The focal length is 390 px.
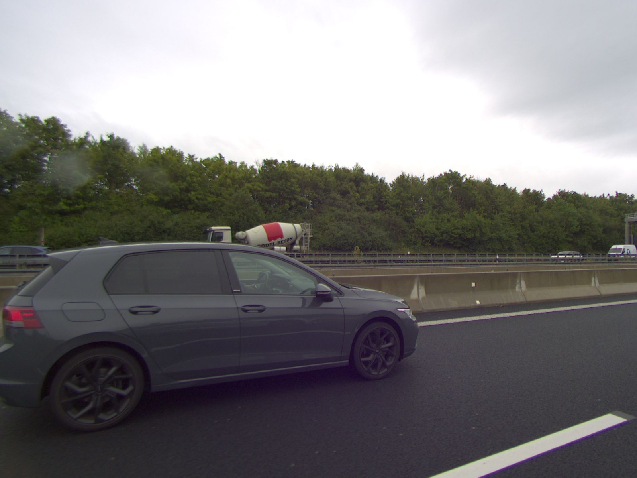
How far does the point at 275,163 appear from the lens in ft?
166

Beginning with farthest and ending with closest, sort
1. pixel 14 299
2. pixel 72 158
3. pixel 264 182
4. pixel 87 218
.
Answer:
pixel 264 182 > pixel 72 158 > pixel 87 218 > pixel 14 299

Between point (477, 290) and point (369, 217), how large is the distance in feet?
147

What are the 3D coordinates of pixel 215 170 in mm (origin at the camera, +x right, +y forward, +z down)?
(-13113, 51686, -8402)

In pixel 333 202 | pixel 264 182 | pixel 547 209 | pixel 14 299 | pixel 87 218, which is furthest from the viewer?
pixel 547 209

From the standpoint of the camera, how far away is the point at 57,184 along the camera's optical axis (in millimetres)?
39373

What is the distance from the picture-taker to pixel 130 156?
4391 centimetres

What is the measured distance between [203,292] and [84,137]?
154 feet

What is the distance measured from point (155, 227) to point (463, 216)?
42.7 m

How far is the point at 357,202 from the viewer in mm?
57762

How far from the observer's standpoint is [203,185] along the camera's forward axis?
4634 centimetres

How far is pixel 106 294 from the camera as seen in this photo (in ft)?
10.8

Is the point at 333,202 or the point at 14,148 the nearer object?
the point at 14,148

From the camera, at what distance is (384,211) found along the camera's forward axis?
5674 centimetres

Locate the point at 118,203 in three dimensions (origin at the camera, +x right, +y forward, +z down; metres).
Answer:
(-20.10, 41.36, -3.49)

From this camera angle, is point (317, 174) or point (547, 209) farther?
point (547, 209)

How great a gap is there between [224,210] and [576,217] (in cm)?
6535

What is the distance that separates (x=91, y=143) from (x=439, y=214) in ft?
153

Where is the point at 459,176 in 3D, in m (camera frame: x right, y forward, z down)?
(23.18, 62.92, -9.94)

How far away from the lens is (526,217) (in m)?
67.2

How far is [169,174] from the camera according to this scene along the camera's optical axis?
45553mm

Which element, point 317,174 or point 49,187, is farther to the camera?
point 317,174

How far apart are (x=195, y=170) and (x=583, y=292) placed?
4125cm
